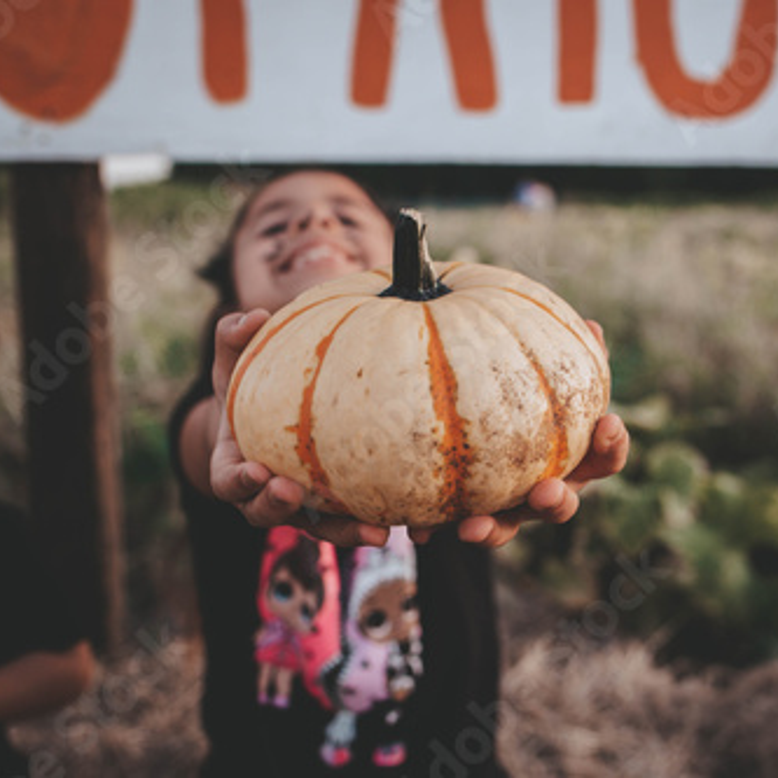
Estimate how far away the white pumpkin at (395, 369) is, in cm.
52.8
